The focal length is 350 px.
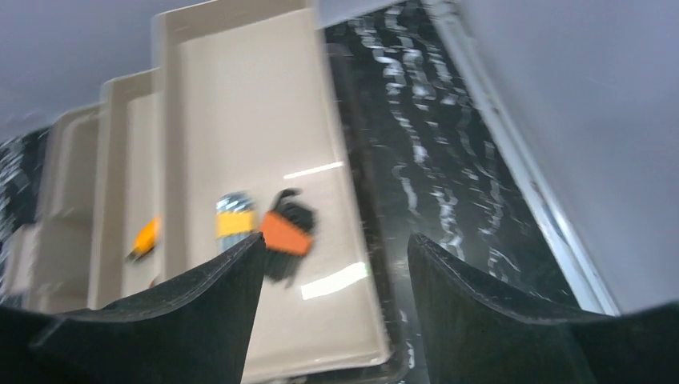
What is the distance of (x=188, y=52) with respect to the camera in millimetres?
424

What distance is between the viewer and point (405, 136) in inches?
21.15

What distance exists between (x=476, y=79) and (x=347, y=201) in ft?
1.22

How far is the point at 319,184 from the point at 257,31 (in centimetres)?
21.5

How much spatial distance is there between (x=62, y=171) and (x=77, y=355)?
23.19 inches

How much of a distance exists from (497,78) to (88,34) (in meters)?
0.64

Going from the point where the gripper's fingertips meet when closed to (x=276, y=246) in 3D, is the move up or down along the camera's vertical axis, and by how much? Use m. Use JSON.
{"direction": "down", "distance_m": 0.027}

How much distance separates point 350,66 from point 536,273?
42.7cm

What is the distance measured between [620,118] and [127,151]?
0.61 metres

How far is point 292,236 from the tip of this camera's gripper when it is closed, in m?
0.16

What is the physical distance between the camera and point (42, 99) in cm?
61.1

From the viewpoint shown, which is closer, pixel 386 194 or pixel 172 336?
pixel 172 336

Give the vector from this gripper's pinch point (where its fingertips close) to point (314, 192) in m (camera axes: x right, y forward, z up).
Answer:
(-0.016, 0.177, 0.020)

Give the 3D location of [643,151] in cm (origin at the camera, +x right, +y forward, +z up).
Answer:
(29.8, 33.7, 4.3)

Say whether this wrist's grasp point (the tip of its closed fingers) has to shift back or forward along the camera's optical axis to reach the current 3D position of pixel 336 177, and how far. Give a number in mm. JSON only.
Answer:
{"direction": "forward", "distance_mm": 176}

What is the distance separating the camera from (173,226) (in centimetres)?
34.1

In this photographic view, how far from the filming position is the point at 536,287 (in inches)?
17.28

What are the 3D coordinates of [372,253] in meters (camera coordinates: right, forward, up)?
(0.046, 0.489, -0.081)

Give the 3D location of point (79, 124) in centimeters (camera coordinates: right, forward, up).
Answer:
(-40.8, 53.7, 11.1)

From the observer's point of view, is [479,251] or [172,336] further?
[479,251]

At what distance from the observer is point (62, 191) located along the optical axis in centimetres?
48.9

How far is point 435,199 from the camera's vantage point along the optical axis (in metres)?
0.50

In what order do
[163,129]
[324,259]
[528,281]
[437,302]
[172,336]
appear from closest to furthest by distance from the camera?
[172,336] < [437,302] < [324,259] < [163,129] < [528,281]

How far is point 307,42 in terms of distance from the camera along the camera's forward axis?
0.38 m

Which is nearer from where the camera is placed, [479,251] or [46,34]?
[479,251]

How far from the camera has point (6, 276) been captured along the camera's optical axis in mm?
567

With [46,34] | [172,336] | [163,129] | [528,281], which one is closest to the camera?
[172,336]
